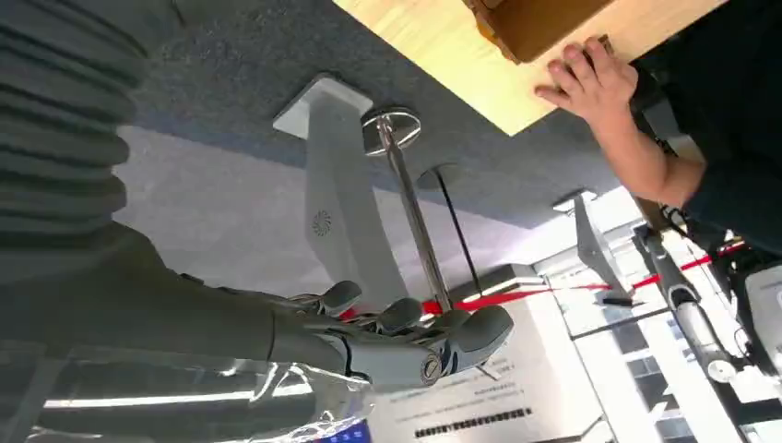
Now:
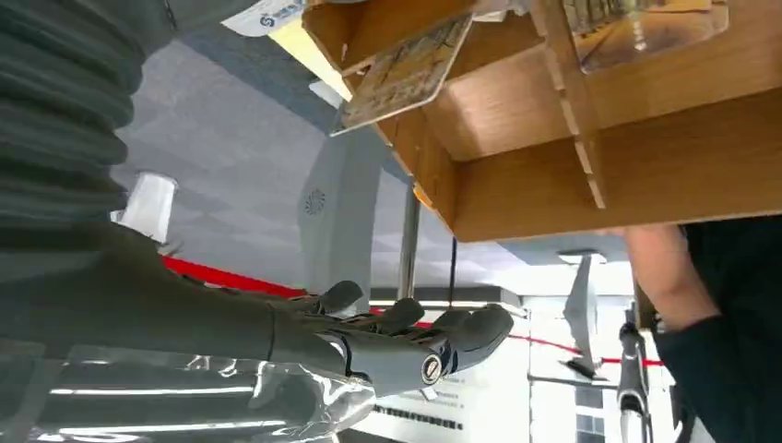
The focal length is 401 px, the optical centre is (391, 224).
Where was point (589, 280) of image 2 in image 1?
[589, 220]
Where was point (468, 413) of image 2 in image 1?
[530, 394]
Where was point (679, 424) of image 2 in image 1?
[732, 295]
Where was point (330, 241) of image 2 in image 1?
[352, 250]
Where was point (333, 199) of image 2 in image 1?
[338, 212]
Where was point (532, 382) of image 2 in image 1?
[575, 342]
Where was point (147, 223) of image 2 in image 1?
hidden
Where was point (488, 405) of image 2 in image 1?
[546, 379]
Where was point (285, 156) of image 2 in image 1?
[270, 207]
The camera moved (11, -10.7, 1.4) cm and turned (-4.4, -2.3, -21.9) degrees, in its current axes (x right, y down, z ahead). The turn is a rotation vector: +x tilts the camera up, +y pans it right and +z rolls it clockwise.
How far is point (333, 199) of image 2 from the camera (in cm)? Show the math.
Same point in image 1: (338, 212)
Lens distortion: small
Without the rotation = (338, 212) rotated by (4.4, 2.3, 21.9) degrees = (368, 166)
Disparity in x = 368 − 333 = 35 px
Pixels from centre = 368 − 391 = -23 px
Depth = (focal length × move right − pixels from centre × move ahead) / disparity = (401 × 11 − (-23) × 1.4) / 35 = (4411 − (-32.2)) / 35 = 4443.2 / 35 = 126.9 cm
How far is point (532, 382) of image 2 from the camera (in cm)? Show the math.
Same point in image 1: (575, 342)
Lens distortion: small
Without the rotation = (575, 342) rotated by (4.4, 2.3, 21.9) degrees = (538, 374)
Disparity in y = 374 − 382 = -8 px, too small to triangulate
Estimated depth ≈ 537.1 cm
